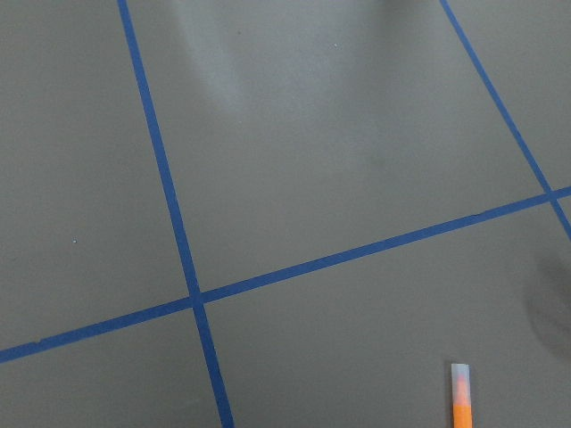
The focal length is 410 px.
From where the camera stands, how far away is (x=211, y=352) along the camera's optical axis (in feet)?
1.204

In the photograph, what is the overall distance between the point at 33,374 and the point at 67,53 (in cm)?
32.3

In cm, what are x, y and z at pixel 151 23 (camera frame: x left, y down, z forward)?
(15.2, -21.8, 46.9)

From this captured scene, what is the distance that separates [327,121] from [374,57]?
11.0 cm

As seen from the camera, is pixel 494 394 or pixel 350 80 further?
pixel 350 80

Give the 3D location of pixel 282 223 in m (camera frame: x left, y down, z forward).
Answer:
(0.003, 0.008, 0.414)

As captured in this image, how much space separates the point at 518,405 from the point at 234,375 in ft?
0.878

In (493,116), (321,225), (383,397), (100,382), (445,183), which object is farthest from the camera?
(493,116)

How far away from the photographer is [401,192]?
44.3 centimetres

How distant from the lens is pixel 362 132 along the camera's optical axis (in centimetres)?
46.0

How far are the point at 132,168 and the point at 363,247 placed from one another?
0.244 metres

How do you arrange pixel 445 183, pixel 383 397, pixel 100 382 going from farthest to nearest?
1. pixel 445 183
2. pixel 383 397
3. pixel 100 382

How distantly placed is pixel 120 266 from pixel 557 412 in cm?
43.2

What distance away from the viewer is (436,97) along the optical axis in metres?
0.488

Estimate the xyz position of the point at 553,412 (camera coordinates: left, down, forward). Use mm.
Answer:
(-253, 186, 389)

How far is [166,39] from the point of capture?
0.464m

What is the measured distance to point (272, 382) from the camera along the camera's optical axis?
1.200 feet

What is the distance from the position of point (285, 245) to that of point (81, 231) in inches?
7.52

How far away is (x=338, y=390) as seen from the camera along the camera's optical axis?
1.215 ft

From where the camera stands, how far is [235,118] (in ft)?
1.458

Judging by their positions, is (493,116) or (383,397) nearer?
(383,397)

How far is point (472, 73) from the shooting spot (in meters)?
0.508

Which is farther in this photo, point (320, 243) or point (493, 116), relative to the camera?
point (493, 116)
